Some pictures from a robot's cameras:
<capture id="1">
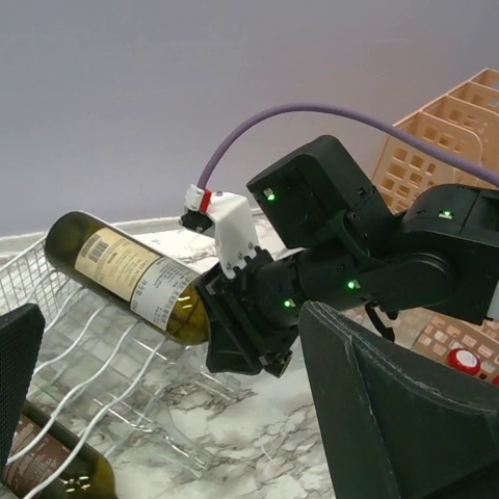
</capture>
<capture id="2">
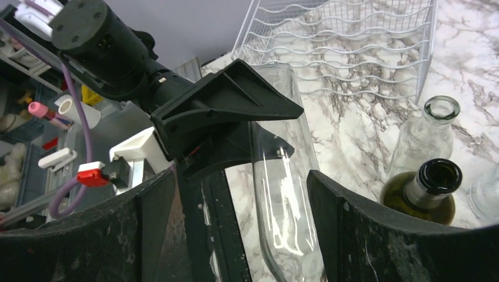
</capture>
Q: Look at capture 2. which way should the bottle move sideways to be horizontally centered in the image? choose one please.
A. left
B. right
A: A
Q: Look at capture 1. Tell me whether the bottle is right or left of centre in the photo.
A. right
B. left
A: B
